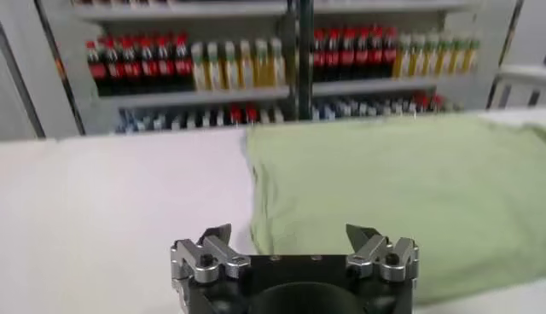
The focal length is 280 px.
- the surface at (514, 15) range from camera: 48.2 in
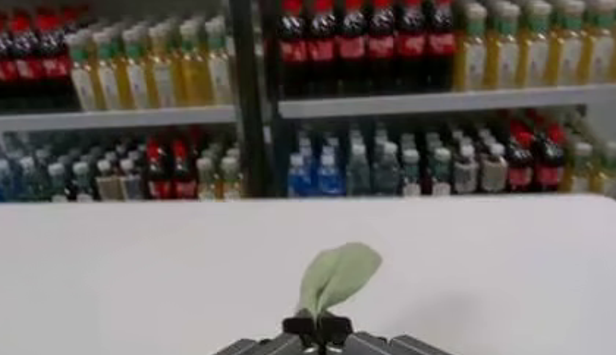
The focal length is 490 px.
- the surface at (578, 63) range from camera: 45.6 in
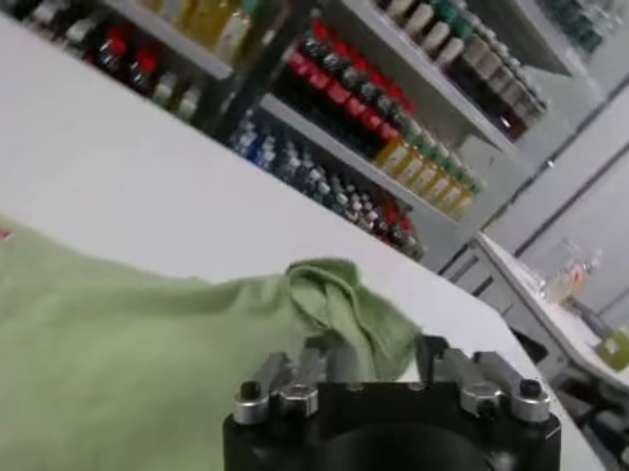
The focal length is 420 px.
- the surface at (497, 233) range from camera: 96.5 in
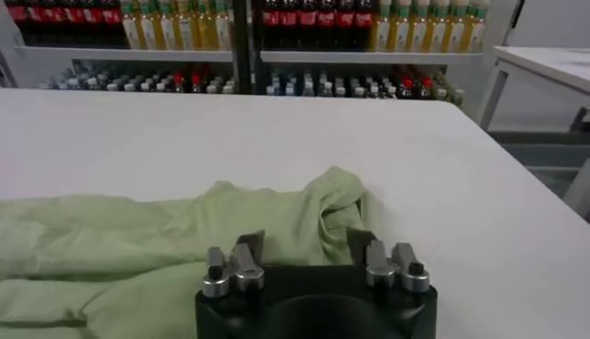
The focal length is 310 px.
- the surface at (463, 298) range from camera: 8.7 in
